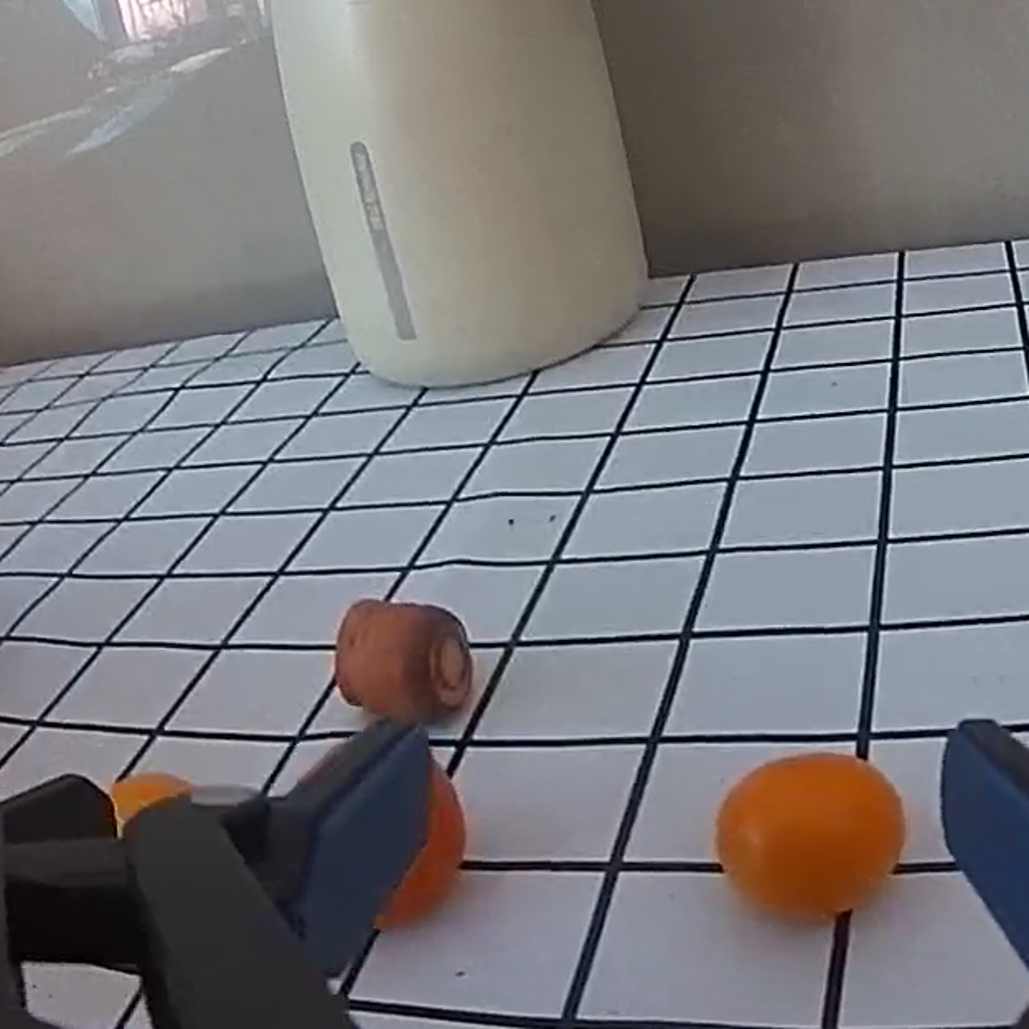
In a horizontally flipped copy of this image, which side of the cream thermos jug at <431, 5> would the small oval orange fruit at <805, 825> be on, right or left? left
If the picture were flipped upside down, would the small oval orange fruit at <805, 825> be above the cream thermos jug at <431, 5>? yes
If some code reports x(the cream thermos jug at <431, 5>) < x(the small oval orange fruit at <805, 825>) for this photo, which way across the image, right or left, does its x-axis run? right
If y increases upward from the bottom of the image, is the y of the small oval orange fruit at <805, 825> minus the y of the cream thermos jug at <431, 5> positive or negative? negative
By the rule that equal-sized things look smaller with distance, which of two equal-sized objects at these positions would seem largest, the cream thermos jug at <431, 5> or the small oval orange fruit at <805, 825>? the small oval orange fruit
